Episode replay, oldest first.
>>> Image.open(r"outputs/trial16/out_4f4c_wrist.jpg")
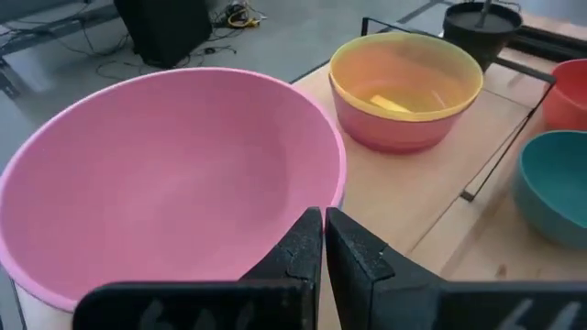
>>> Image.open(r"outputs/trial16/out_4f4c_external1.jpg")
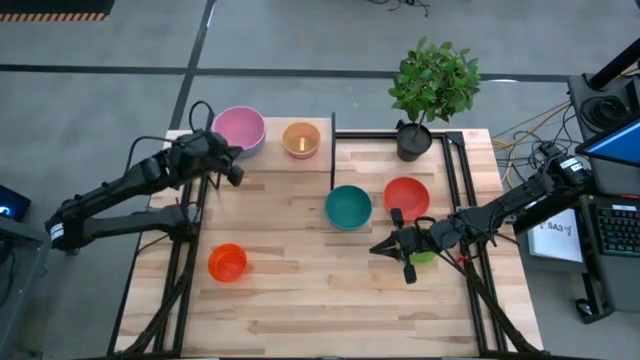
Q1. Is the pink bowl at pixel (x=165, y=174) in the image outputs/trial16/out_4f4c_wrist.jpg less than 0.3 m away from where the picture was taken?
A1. yes

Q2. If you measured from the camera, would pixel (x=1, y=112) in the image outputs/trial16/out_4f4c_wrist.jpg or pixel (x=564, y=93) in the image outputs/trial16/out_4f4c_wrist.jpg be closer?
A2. pixel (x=564, y=93) in the image outputs/trial16/out_4f4c_wrist.jpg

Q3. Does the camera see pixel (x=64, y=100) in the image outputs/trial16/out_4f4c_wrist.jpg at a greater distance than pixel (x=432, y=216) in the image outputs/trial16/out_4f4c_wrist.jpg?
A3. yes

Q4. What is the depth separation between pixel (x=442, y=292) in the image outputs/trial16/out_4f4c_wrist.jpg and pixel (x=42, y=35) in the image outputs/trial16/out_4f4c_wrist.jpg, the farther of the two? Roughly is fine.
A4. 2.2 m

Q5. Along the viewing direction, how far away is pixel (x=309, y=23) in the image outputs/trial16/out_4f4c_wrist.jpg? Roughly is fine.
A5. 2.7 m

